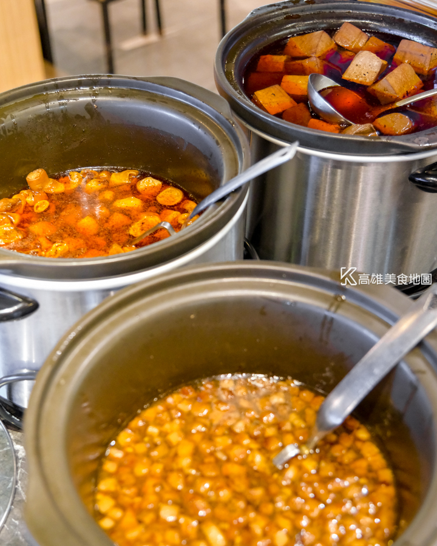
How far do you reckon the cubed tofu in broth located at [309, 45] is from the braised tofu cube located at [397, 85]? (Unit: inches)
4.9
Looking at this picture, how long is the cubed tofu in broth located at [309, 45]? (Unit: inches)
2.4
